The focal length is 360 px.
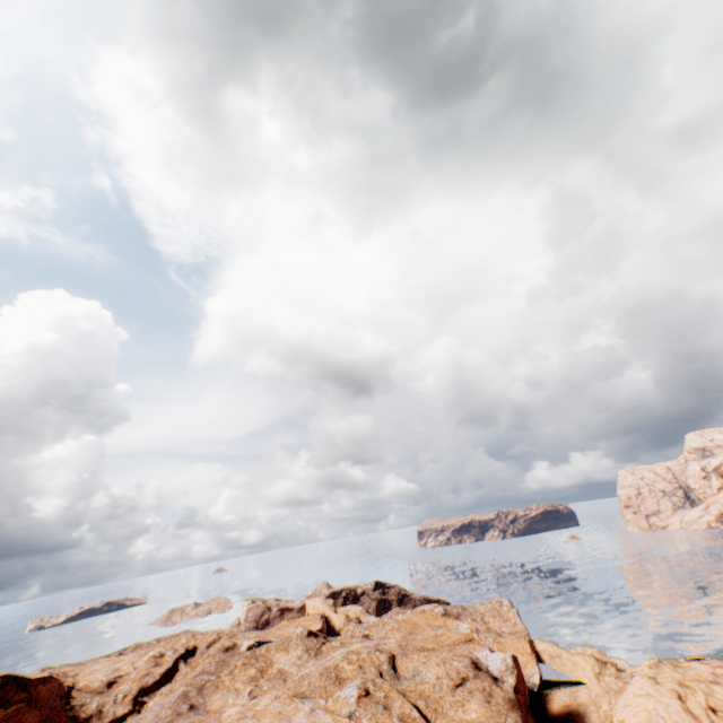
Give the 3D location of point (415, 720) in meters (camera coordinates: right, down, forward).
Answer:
(4.40, 29.38, 29.61)

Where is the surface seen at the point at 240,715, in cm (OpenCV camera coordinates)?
(-1102, 3215, 3281)

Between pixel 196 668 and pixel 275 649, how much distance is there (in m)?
14.2

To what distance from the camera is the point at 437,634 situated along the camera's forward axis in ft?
155

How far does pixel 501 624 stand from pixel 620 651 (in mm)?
18760

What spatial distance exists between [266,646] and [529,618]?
59.5m

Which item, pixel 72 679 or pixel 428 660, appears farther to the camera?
pixel 72 679

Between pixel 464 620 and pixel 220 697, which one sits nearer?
pixel 220 697

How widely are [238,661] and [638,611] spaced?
7802 cm

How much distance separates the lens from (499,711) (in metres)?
30.1

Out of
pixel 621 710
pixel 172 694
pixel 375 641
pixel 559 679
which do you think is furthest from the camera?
pixel 559 679

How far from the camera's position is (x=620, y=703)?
25234mm

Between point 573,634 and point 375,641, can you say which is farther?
point 573,634

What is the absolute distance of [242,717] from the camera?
106ft

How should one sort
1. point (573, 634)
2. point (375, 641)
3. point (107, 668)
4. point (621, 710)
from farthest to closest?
1. point (573, 634)
2. point (107, 668)
3. point (375, 641)
4. point (621, 710)

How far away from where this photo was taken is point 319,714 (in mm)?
31500

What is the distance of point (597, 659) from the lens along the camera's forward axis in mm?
48625

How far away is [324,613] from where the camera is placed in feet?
255

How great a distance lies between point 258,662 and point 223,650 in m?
9.27

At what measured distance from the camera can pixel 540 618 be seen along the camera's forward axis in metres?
78.6

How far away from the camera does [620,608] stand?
7712cm

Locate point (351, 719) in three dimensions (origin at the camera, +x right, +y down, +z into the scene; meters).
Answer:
(-0.81, 30.31, 30.64)

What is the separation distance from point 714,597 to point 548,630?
121 feet
